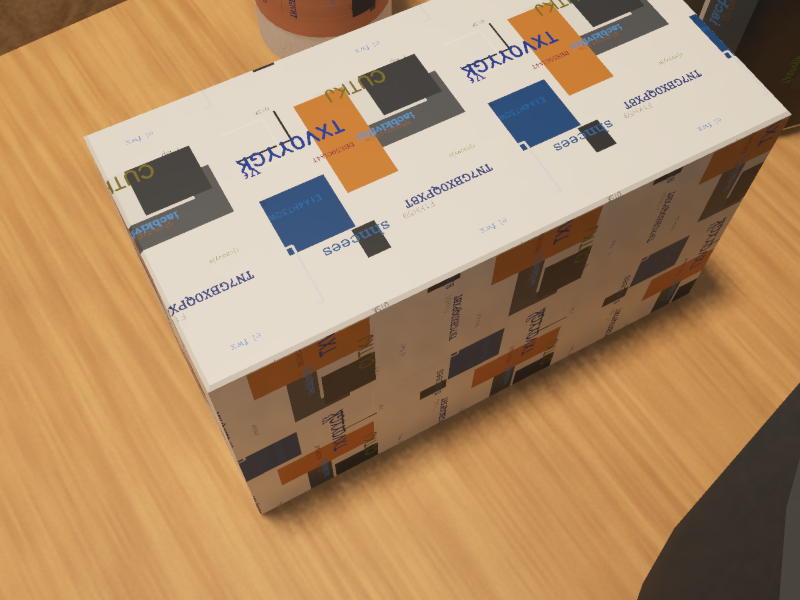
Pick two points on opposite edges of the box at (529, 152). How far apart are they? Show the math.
Physical span ≈ 13.5 cm
Endpoints: (170, 326), (734, 54)
Span in the image = sqrt((734 - 170)^2 + (326 - 54)^2) = 626 px
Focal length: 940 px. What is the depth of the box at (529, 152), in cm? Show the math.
Distance from the camera = focal length * physical span / span in the image = 940 * 13.5 / 626 = 20.3 cm
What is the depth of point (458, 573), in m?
0.232
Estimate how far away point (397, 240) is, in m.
0.184
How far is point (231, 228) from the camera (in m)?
0.184
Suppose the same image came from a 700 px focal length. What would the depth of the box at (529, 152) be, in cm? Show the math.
Distance from the camera = focal length * physical span / span in the image = 700 * 13.5 / 626 = 15.1 cm
